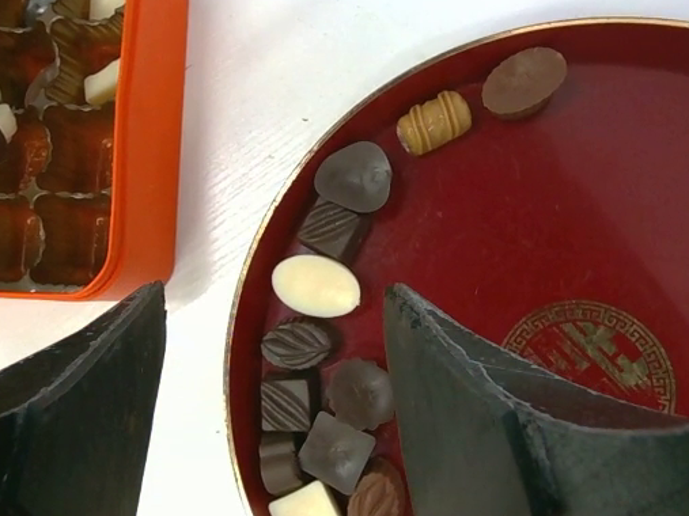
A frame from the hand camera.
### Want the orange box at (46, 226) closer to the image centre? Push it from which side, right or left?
Left

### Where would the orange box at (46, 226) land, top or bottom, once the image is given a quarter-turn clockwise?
Top

